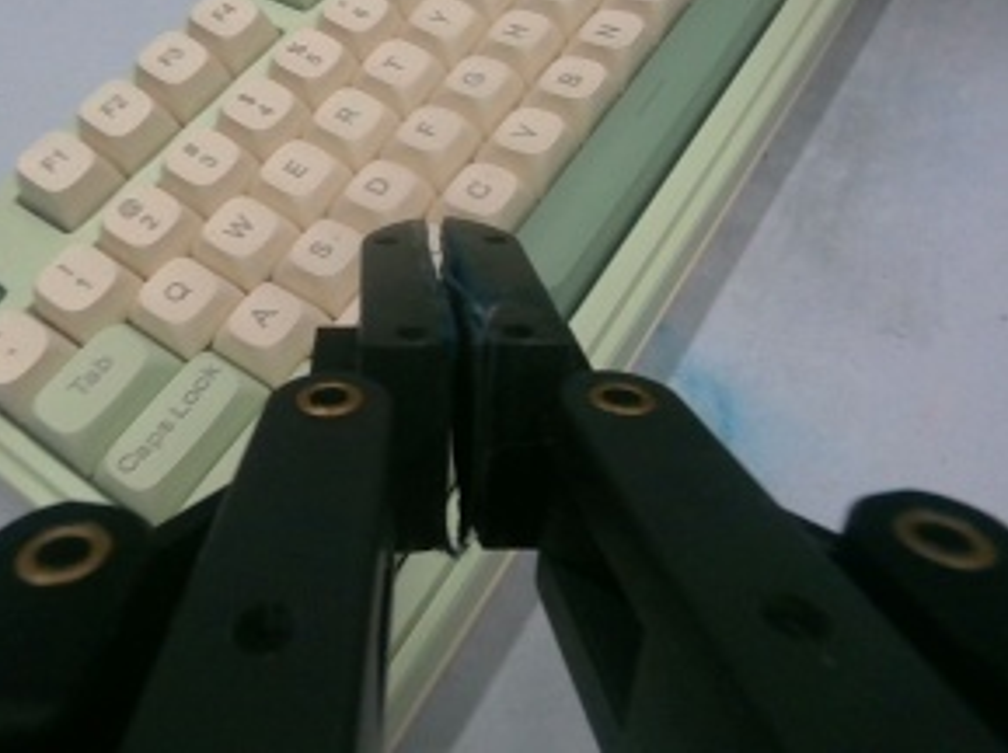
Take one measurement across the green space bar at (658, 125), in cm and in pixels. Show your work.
Real span ≈ 1.7 cm
Opposite edges: (619, 98), (685, 144)
Apparent span = √((685 - 619)² + (144 - 98)²) = 80 px
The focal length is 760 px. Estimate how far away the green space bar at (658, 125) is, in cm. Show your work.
Distance = focal length × real span / apparent span = 760 × 1.7 / 80 = 16.1 cm
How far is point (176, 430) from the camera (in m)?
0.135
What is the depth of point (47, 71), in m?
0.251
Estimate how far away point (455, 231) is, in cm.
10.5
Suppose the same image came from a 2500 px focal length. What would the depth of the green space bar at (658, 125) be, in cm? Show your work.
Distance = focal length × real span / apparent span = 2500 × 1.7 / 80 = 53.1 cm
